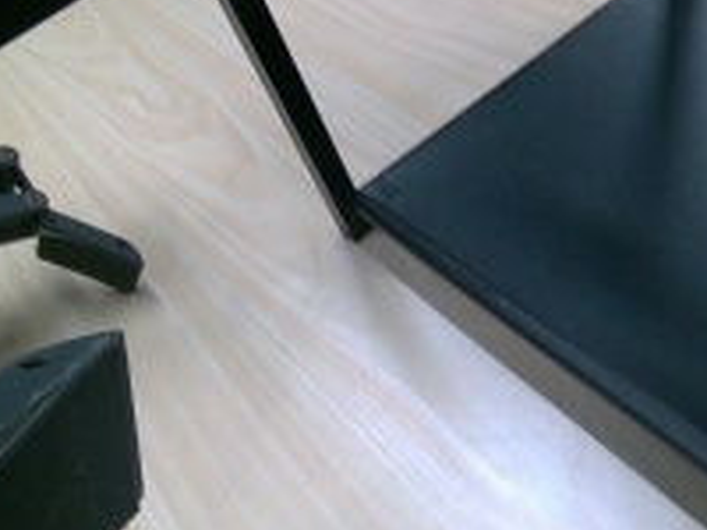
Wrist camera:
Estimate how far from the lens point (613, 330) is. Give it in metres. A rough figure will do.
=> 0.19 metres
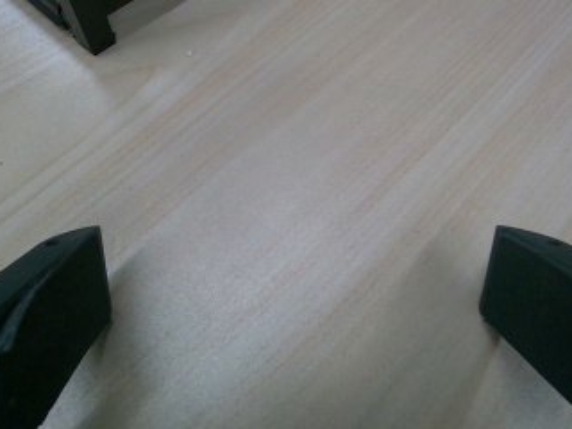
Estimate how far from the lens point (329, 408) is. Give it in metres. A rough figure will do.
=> 0.12 metres
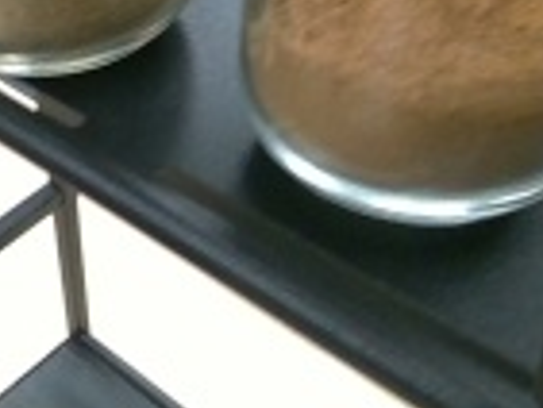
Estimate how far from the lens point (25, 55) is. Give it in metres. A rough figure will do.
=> 0.17 metres
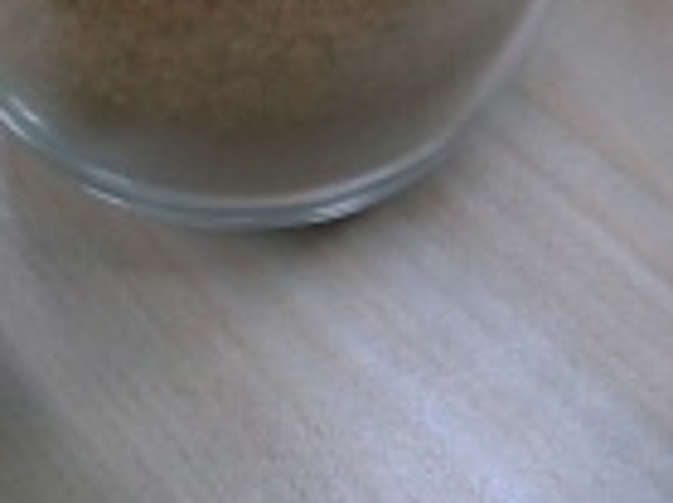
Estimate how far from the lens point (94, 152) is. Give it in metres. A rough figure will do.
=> 0.12 metres
